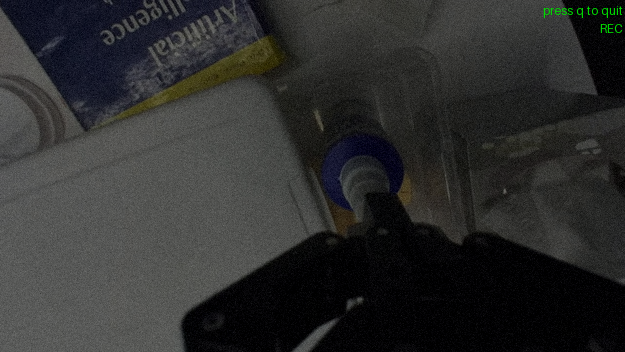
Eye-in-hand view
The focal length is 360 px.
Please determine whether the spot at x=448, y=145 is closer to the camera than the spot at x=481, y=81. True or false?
True.

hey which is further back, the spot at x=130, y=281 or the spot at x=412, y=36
The spot at x=412, y=36.

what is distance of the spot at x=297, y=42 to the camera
12.9 inches.

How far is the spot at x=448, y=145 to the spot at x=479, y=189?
1.4 inches.

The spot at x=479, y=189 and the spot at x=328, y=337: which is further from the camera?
The spot at x=479, y=189.

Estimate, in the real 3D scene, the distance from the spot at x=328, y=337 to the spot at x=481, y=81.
13.0 inches.

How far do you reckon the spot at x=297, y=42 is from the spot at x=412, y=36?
4.2 inches.

